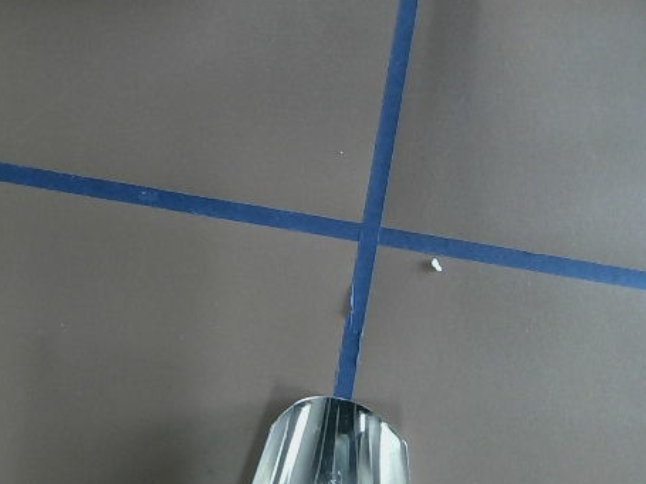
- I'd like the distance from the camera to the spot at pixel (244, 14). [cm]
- roughly 35.5 cm
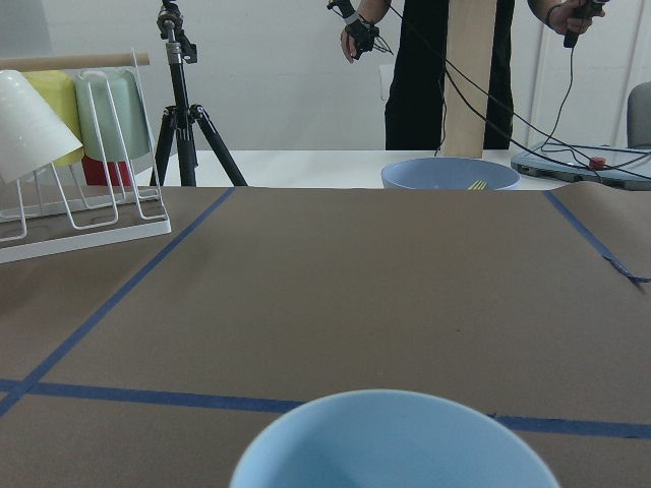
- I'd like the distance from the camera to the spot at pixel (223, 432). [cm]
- roughly 24.2 cm
